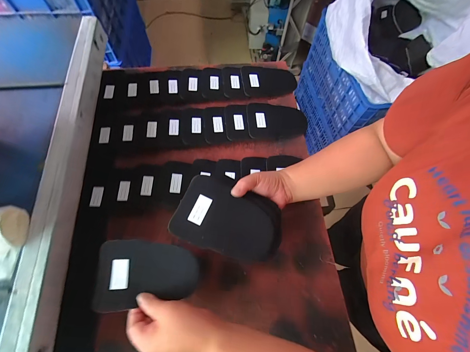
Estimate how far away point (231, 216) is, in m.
0.332
